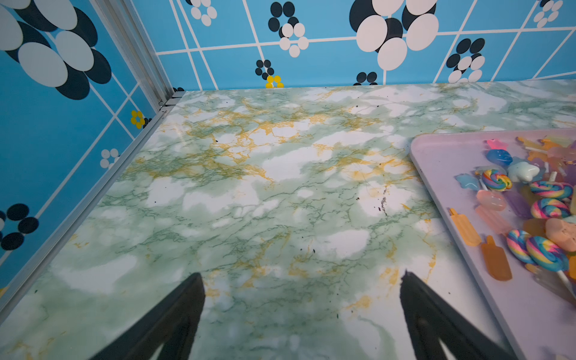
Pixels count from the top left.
how far left or right do the fingers have to go to be in line with the lilac tray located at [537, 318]
I need it in centimetres.
Right 17.4 centimeters
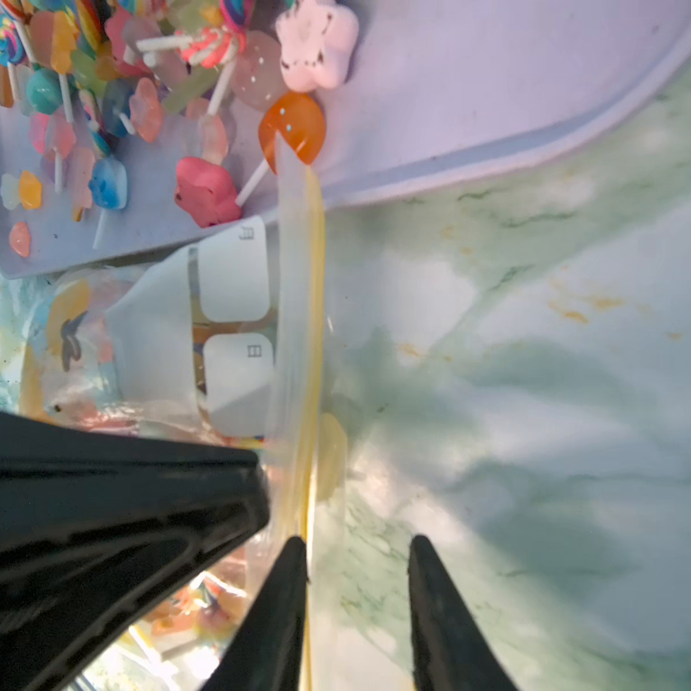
how far left or right do the fingers have to go to be in line with the lilac plastic tray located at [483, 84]
I need it in centimetres.
Right 3.2 centimeters
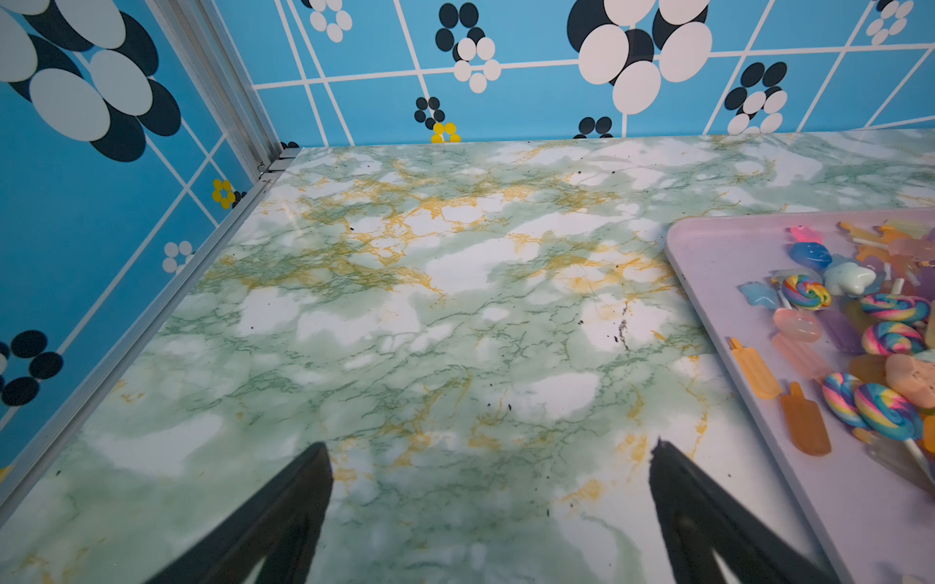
how far left or right do the fingers have to go to be in line with the lilac tray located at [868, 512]
I need it in centimetres.
Right 17.4 centimeters
